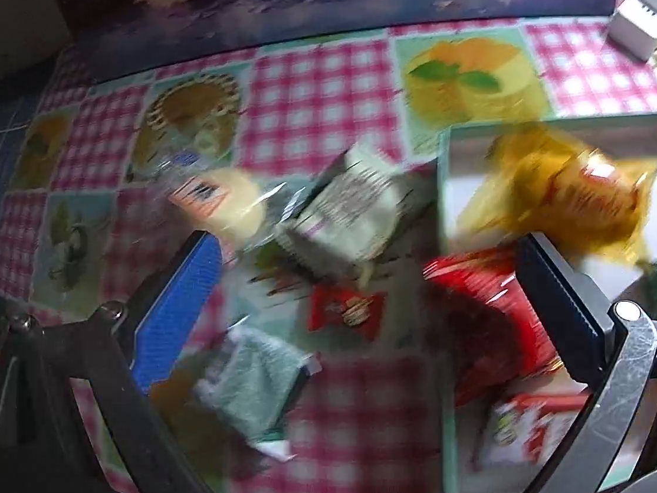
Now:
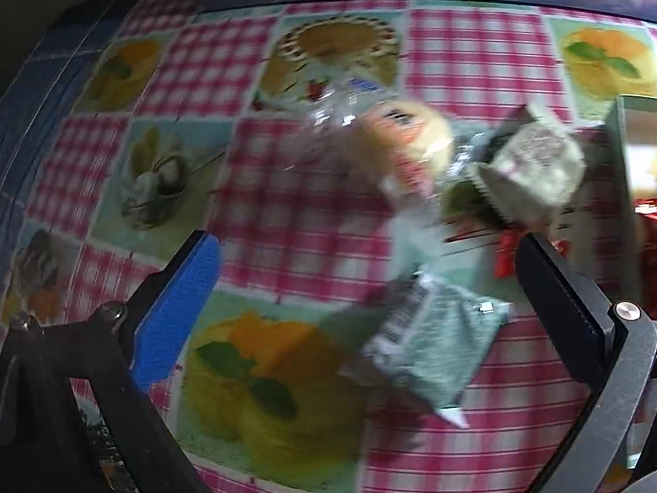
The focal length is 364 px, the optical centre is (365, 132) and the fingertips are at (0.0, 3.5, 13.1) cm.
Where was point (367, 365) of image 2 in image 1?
[198, 401]
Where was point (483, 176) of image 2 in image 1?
[289, 235]
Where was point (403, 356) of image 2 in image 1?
[220, 396]
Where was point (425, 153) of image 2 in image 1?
[224, 224]
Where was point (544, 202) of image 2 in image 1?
[347, 257]
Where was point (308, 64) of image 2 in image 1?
[167, 132]
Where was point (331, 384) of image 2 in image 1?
[184, 413]
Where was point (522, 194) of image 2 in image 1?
[323, 252]
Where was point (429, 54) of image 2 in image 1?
[265, 107]
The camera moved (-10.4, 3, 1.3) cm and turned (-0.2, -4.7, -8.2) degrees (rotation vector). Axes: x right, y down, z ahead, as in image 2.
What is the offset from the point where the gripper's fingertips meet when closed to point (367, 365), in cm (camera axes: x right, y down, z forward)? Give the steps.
In image 1: (198, 401)
Lens distortion: too large to triangulate
Estimated depth ≈ 14.6 cm
Right of the camera ≈ 0.1 cm
Down from the camera ≈ 11.0 cm
Offset = (right, down, depth) − fingertips = (0.1, 11.0, 14.6) − (0.0, 3.5, 13.1) = (0.1, 7.5, 1.5) cm
Is that point where the fingertips would close? no
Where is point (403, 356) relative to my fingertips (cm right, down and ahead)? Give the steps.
In image 1: (220, 396)
Lens distortion: too large to triangulate
Estimated depth ≈ 14.2 cm
Right of the camera ≈ 1.7 cm
Down from the camera ≈ 10.2 cm
Offset = (right, down, depth) − fingertips = (1.7, 10.2, 14.2) − (0.0, 3.5, 13.1) = (1.7, 6.7, 1.1) cm
Is that point where the fingertips would close? no
